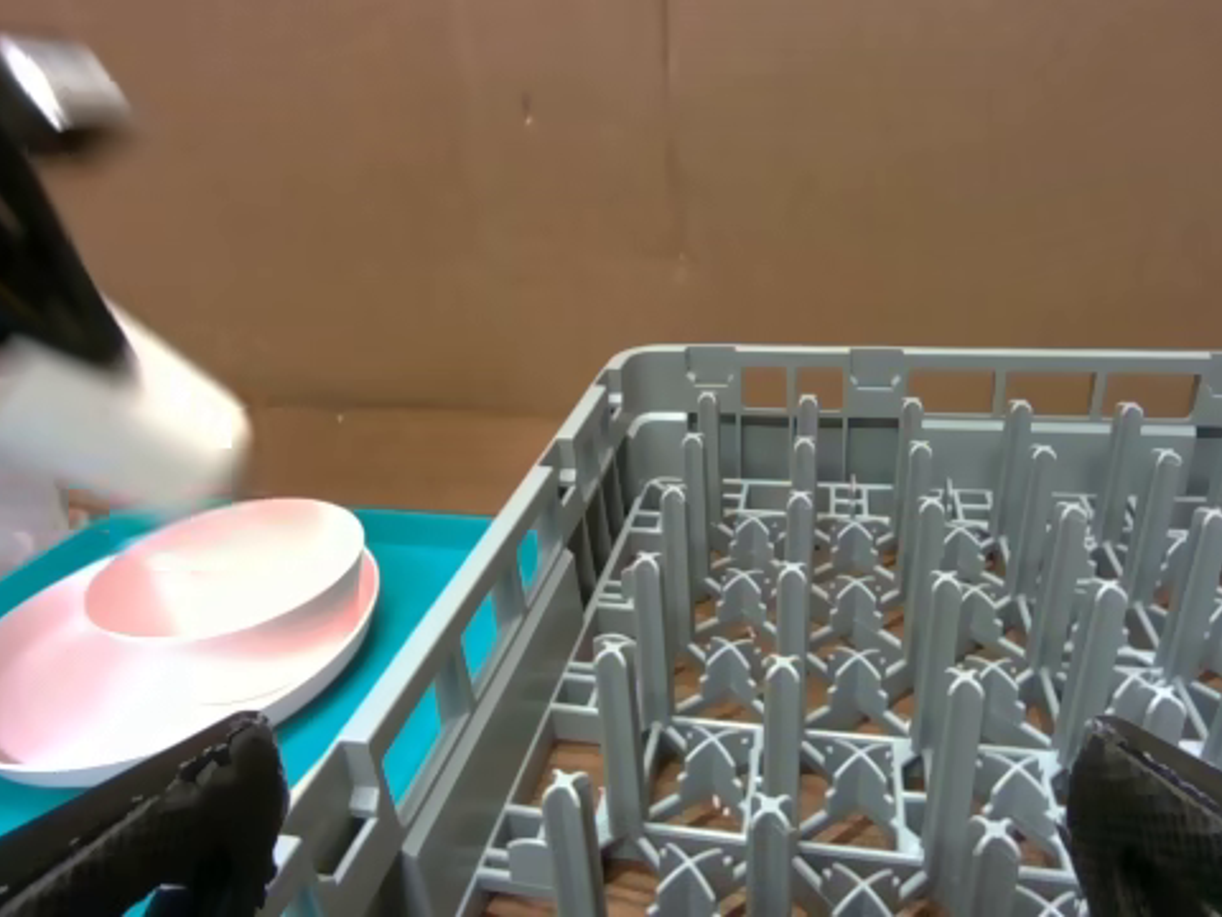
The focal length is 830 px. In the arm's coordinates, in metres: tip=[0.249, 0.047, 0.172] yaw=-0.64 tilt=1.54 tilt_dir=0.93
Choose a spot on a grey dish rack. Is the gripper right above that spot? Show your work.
Grey dish rack: at (1014, 635)
Where the gripper would land: below the picture
Error right in the picture ≈ 0.151 m
Error up in the picture ≈ 0.242 m
Picture right, in the arm's axes = (cos(yaw), sin(yaw)) = (cos(-0.64), sin(-0.64)) = (0.802, -0.597)
Picture up, in the arm's axes = (-sin(yaw), cos(yaw)) = (0.597, 0.802)
Move = error right × picture right + error up × picture up = 0.151 × (0.802, -0.597) + 0.242 × (0.597, 0.802) = (0.266, 0.104) m
Goal = tip + move = (0.249, 0.047) + (0.266, 0.104) = (0.515, 0.151) m
Length of the move = √(0.266² + 0.104²) = 0.286 m
Lined up (within 0.02 m)? 0.286 ≥ 0.02, so no
